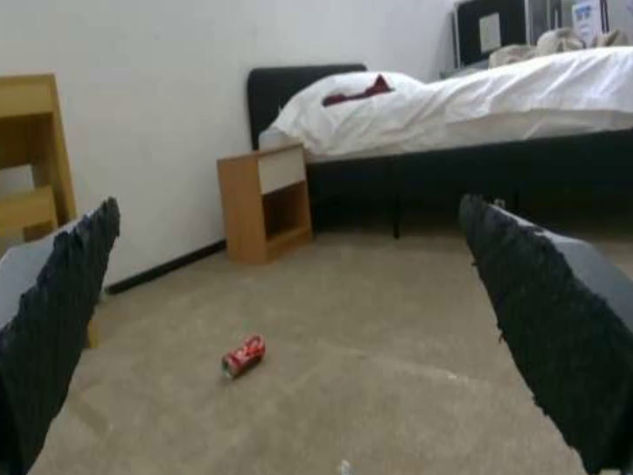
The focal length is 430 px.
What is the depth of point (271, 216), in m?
2.59
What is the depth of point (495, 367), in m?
1.05
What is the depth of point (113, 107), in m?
2.28
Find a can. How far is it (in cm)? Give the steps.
Location: (243, 356)
Edges: (224, 371), (265, 342)
Size in the image = √((265 − 224)² + (371 − 342)²) = 50 px
Physical size ≈ 14.9 cm
Distance = focal length × physical size ÷ size in the image = 430 × 14.9 ÷ 50 = 128.1 cm
